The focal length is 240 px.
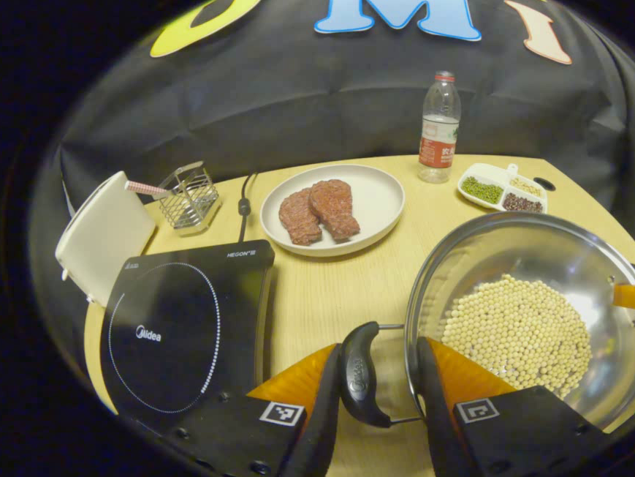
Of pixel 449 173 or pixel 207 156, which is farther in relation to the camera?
pixel 207 156

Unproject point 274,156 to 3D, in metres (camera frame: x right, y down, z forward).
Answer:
(-0.101, -0.196, 0.474)

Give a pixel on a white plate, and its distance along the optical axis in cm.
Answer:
(377, 195), 34.7 cm

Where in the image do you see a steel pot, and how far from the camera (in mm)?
[493, 262], 178 mm

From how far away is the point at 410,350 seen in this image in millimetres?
111

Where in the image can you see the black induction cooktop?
(180, 328)

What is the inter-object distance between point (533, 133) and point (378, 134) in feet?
1.346

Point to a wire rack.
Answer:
(191, 195)

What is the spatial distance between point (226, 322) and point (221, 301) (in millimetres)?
26

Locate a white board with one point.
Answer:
(102, 235)

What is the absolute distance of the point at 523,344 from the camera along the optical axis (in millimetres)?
125

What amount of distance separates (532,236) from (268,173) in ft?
1.589

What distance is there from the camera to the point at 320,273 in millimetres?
262

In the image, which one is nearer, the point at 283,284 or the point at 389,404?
the point at 389,404

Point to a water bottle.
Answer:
(438, 129)

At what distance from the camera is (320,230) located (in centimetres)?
29.4

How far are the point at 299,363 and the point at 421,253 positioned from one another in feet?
0.675

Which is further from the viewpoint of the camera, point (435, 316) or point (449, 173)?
point (449, 173)

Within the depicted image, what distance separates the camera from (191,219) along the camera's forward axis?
0.364m

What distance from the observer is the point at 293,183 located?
38.0 cm

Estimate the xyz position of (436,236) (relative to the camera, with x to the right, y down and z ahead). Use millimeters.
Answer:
(151, -3, 270)

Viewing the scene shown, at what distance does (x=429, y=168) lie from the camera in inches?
13.33

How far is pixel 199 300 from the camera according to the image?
0.643 feet
